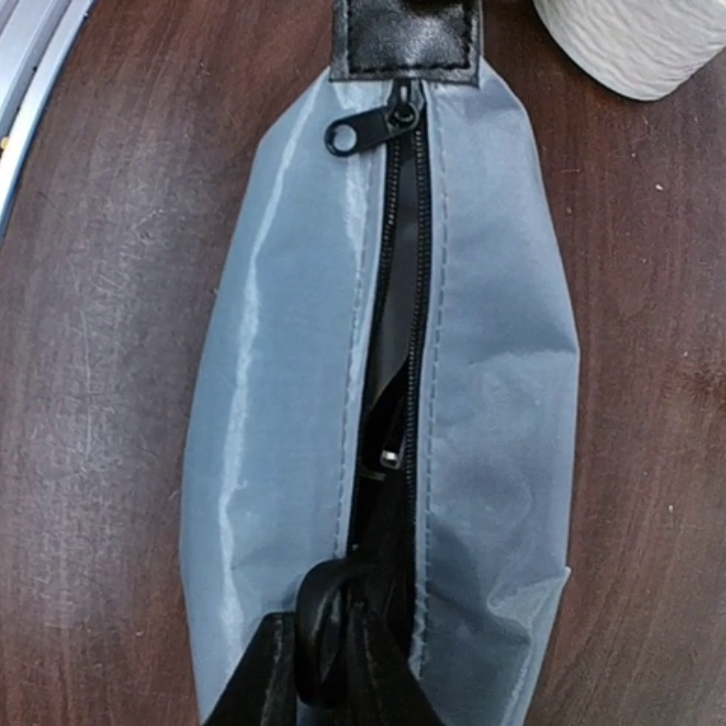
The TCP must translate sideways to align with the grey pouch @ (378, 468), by 0.011m right.
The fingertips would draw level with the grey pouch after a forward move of 0.023m.
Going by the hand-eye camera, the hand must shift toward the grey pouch up.
